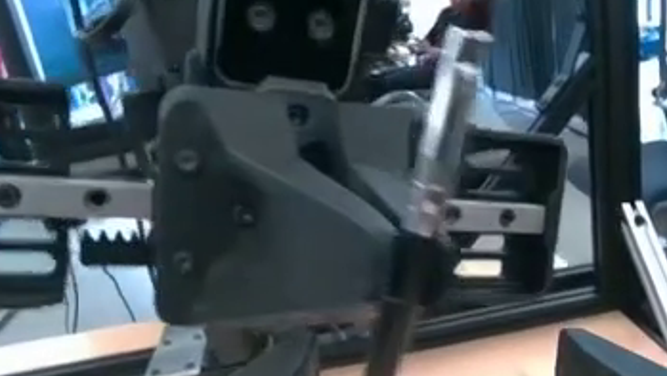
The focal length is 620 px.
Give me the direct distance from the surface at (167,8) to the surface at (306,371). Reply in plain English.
A straight line from the surface at (167,8) to the surface at (306,371) would be 182 mm long.
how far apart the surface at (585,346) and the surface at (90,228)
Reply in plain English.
The surface at (585,346) and the surface at (90,228) sit about 134 mm from each other.
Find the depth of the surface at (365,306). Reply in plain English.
The distance between the lens and the surface at (365,306) is 111 mm.
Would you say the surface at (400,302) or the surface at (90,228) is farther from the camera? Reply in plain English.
Of the pair the surface at (400,302) and the surface at (90,228), the one farther out is the surface at (90,228).
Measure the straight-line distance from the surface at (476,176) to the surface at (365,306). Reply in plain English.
Straight-line distance, the surface at (476,176) to the surface at (365,306): 104 mm.
